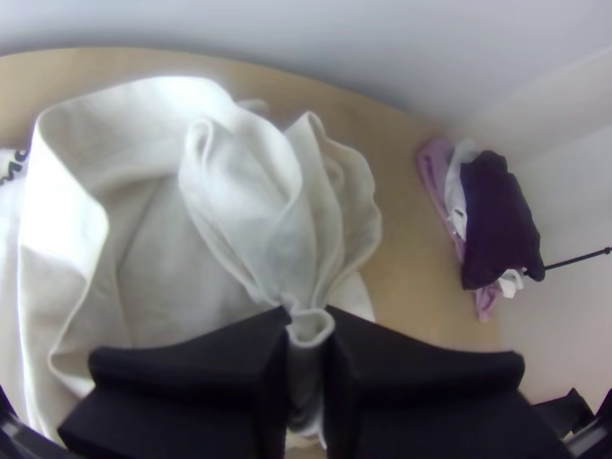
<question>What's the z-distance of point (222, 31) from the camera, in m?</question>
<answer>0.329 m.</answer>
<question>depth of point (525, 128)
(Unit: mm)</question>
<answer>877 mm.</answer>
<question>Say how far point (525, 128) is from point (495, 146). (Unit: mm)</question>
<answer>168 mm.</answer>
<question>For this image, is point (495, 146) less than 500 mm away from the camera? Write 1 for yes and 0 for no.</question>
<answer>0</answer>
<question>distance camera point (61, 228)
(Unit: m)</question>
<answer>0.133 m.</answer>
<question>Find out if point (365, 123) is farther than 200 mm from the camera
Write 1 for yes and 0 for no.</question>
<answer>1</answer>
